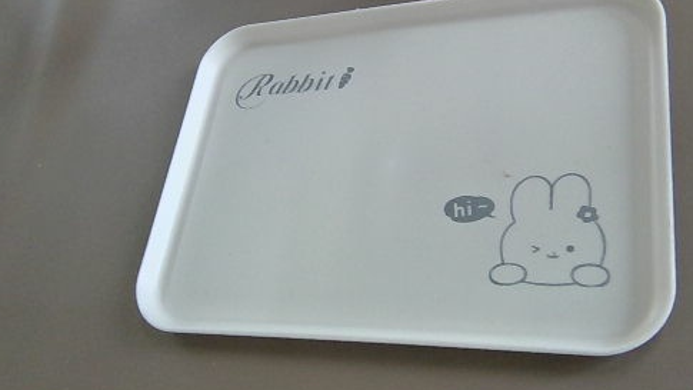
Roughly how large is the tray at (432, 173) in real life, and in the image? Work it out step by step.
True size ≈ 30.8 cm
Opposite edges: (170, 167), (669, 167)
Size in the image = 669 − 170 = 499 px
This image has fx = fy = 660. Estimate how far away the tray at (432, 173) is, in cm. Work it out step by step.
Depth = focal length × true size ÷ size in the image = 660 × 30.8 ÷ 499 = 40.7 cm
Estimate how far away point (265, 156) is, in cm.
43.4
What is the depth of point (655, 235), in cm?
32.6
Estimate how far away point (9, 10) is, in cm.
60.6
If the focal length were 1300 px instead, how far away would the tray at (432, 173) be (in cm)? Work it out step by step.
Depth = focal length × true size ÷ size in the image = 1300 × 30.8 ÷ 499 = 80.2 cm
